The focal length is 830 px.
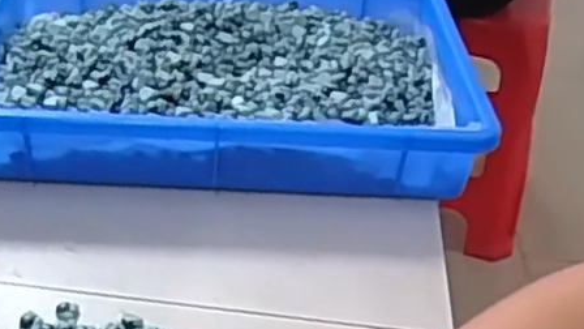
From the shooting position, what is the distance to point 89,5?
2.366ft

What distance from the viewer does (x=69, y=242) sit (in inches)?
20.28

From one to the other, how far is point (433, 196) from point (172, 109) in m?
0.19

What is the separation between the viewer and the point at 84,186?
1.821 ft

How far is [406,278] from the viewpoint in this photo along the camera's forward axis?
52.2cm

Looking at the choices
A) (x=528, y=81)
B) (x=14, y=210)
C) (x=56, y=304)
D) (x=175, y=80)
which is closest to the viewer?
(x=56, y=304)

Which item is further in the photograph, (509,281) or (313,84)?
(509,281)

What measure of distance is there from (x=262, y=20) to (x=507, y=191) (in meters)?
1.19

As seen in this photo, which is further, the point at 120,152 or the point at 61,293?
the point at 120,152

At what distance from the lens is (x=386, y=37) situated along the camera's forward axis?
695 millimetres

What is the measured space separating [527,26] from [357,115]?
3.748 ft

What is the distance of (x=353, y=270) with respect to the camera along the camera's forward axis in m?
0.52

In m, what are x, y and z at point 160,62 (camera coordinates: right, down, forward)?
(-0.098, -0.077, 0.617)

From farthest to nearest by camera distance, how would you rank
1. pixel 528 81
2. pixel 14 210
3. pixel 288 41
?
pixel 528 81 > pixel 288 41 > pixel 14 210

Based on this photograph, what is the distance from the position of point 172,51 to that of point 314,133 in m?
0.16

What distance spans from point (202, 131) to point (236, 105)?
0.06 metres

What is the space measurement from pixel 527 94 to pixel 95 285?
54.85 inches

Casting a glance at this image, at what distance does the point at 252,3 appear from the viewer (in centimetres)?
70.4

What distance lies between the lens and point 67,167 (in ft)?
1.80

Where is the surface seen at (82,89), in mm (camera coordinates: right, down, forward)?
(-150, -54, 588)

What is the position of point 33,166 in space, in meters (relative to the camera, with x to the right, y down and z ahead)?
(-0.173, 0.001, 0.546)

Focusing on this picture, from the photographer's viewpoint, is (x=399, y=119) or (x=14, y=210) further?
(x=399, y=119)

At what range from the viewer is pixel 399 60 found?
26.09 inches
